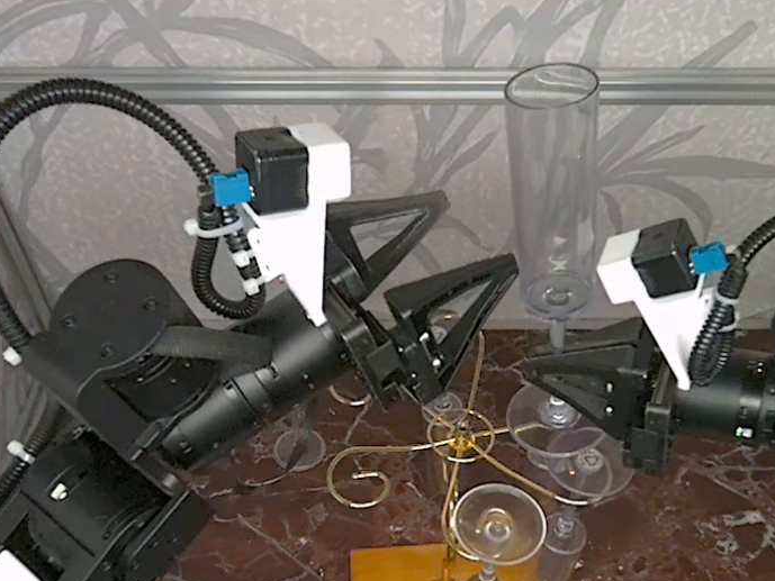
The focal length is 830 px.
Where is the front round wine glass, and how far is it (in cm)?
(494, 525), 63.2 cm
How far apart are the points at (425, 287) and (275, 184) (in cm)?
8.7
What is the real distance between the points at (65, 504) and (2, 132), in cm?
17.4
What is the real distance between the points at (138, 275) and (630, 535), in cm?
78.7
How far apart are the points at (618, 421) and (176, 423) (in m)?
0.268
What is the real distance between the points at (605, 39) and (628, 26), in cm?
2.8
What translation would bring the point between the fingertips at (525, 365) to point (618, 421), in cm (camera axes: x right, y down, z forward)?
5.4, 3.6, -2.9
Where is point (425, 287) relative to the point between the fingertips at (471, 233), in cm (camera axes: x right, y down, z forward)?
-2.7, 3.8, -5.6
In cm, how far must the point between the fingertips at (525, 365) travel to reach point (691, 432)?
11.3
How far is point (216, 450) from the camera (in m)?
0.434
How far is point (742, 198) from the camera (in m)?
1.120
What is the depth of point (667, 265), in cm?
43.0
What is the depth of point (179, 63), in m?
0.967
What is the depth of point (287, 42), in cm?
94.4
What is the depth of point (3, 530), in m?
0.407
